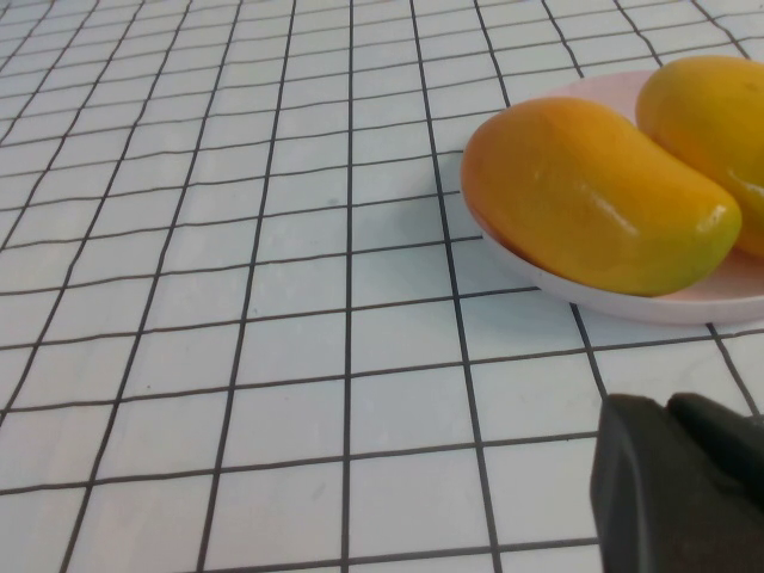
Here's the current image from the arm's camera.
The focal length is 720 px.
Q: Keeping the fruit @ (566, 184) where it is, which way must the pink plate @ (728, 297) be moved to reach it, right or left?
(A) right (B) left
A: (B) left
Q: Which vertical direction in the frame gets the fruit @ (566, 184) over to the pink plate @ (728, 297)?
(A) down (B) up
A: (A) down
Q: Would the gripper, opening to 2 inches, be wide enough for the fruit @ (566, 184)?
(A) No (B) Yes
A: (A) No
